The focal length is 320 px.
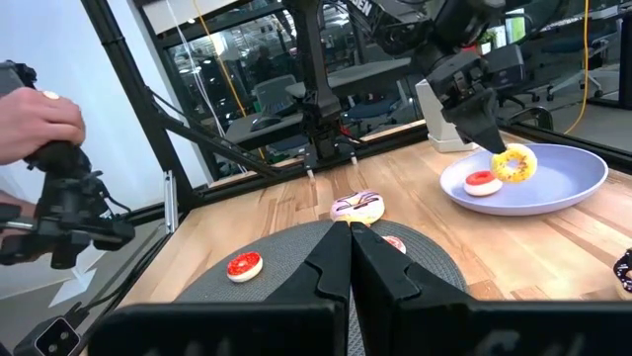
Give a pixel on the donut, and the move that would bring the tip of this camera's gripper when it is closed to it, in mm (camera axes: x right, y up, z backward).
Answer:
(514, 163), offset (224, 38, -279)

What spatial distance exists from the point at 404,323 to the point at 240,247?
50.3 centimetres

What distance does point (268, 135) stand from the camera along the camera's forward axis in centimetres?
113.9

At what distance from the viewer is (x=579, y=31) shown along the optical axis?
2193mm

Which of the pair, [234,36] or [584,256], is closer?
[584,256]

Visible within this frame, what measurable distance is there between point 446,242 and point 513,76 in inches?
9.17

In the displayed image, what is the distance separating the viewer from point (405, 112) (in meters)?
2.93

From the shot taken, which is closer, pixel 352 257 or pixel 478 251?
pixel 352 257

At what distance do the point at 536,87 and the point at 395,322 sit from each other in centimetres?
429.4

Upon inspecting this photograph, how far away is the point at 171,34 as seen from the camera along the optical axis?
10.830 feet

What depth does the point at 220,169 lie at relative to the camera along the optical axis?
3366 mm

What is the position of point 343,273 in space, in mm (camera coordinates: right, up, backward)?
(5, -20, -70)

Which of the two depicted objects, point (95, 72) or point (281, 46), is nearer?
point (95, 72)

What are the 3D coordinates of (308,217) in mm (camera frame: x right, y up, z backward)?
(-23, -65, -560)

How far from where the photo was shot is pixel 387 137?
2.635 feet

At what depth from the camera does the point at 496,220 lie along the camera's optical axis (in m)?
0.40

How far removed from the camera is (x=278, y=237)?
51.6 cm

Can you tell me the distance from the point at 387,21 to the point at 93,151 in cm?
304.4
